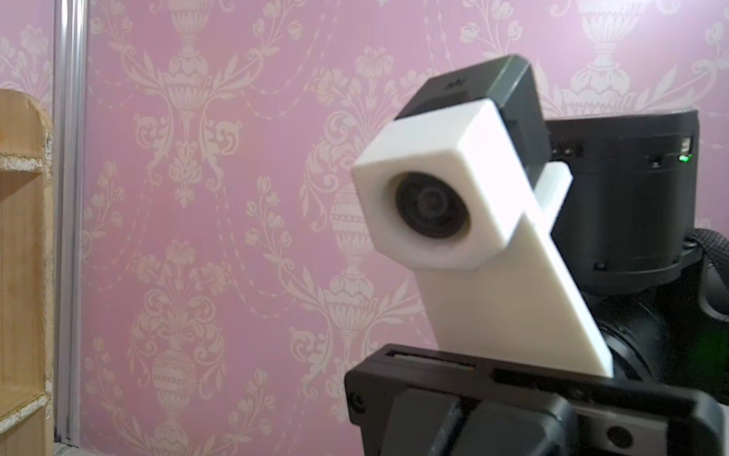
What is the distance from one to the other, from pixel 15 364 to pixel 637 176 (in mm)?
518

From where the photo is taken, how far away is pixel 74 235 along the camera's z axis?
2.408 feet

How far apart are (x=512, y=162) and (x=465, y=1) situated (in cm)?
59.5

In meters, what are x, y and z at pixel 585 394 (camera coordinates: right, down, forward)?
(0.059, 0.042, 0.134)

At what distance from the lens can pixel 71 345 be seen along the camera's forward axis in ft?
2.447

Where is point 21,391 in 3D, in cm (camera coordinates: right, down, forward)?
(-33.5, 14.8, 42.1)

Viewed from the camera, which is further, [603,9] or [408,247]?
[603,9]

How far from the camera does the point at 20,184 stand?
0.407 meters

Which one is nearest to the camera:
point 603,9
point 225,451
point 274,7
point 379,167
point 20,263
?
point 379,167

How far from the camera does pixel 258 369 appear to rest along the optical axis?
71.7 cm

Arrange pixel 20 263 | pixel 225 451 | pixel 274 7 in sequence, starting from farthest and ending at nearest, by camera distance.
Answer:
pixel 225 451
pixel 274 7
pixel 20 263

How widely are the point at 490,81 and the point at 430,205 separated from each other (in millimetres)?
29

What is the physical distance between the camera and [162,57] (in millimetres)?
707

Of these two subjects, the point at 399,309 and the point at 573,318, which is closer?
the point at 573,318

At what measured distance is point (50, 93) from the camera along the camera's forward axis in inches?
27.35

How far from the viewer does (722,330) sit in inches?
8.39

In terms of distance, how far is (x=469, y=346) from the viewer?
15.8 centimetres

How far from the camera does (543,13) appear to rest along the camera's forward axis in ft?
2.080

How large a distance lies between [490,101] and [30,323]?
0.477 metres

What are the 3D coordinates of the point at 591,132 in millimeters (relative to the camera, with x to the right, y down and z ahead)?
(78, -31, 180)

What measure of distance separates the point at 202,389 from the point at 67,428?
10.38 inches

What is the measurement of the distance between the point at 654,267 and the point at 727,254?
0.064 m

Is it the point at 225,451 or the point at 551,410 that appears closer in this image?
the point at 551,410
